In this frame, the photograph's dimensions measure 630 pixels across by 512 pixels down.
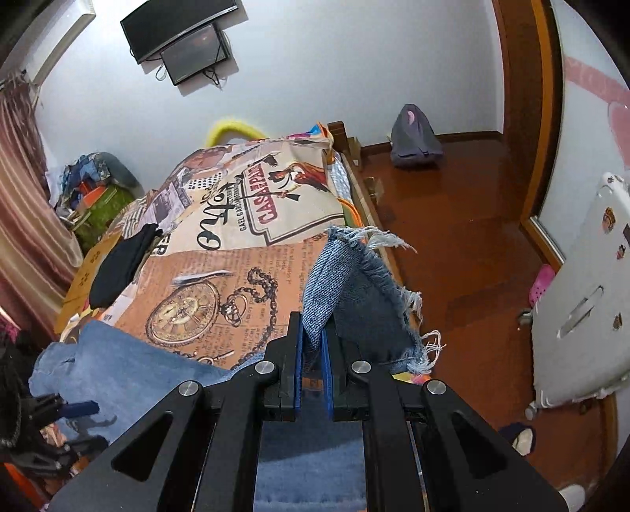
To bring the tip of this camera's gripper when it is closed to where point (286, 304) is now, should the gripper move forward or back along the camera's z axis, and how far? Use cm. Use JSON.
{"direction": "forward", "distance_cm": 22.2}

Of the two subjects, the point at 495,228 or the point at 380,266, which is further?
the point at 495,228

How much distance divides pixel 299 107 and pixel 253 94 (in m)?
0.308

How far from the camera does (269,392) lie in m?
0.076

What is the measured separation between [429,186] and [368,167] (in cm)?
44.0

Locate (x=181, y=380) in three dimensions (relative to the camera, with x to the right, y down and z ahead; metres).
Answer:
(-0.153, 0.141, 0.242)

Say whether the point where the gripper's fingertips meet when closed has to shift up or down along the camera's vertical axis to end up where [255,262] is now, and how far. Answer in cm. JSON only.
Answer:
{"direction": "up", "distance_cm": 3.8}

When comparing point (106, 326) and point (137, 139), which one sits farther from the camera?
point (137, 139)

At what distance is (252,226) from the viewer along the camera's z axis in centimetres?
46.5

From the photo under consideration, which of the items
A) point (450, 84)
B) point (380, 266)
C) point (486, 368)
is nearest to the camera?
point (380, 266)

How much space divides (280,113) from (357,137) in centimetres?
54.8

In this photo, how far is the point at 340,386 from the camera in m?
0.075

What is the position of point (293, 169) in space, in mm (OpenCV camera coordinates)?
(-35, -220, 546)

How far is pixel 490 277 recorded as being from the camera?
0.776m

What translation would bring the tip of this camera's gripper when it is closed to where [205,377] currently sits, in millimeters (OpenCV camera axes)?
(-121, 97, 116)

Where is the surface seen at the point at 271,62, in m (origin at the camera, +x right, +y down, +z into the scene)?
(-0.219, -1.205, 1.088)

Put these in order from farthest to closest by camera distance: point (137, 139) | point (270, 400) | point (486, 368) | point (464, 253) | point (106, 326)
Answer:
point (137, 139), point (464, 253), point (486, 368), point (106, 326), point (270, 400)

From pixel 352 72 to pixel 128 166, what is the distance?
1782 mm

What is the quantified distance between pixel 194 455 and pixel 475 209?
1.353m

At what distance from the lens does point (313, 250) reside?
41.1 cm

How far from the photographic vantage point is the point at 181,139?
139.2 centimetres

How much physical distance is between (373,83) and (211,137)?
1138 mm

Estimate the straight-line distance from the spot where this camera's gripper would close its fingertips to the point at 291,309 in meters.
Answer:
0.217

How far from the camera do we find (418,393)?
70mm

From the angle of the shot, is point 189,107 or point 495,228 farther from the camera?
point 189,107

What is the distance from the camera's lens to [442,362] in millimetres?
656

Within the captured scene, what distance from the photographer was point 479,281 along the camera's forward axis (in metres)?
0.783
